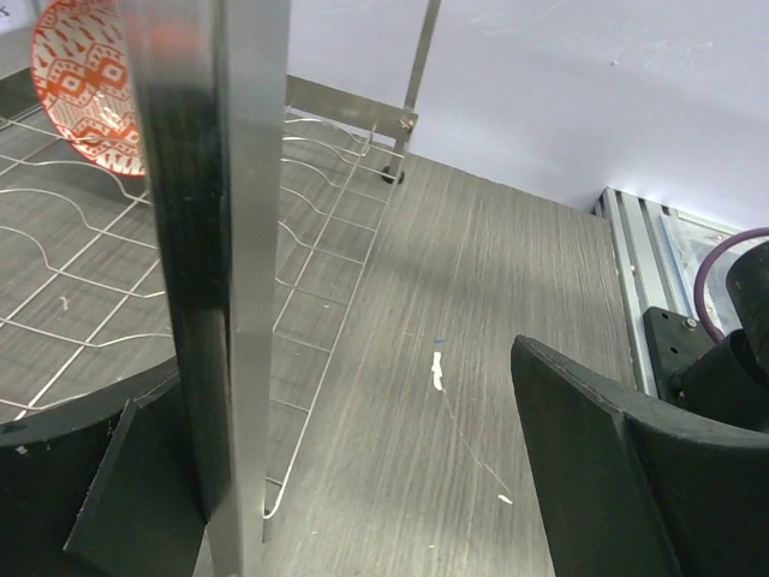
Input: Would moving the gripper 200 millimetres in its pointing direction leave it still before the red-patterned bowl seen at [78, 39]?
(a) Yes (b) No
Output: (a)
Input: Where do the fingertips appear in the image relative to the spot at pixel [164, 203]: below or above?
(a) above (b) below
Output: (b)
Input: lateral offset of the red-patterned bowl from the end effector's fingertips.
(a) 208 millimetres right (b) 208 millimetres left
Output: (b)
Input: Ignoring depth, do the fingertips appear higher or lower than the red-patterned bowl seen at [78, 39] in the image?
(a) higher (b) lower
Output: (b)
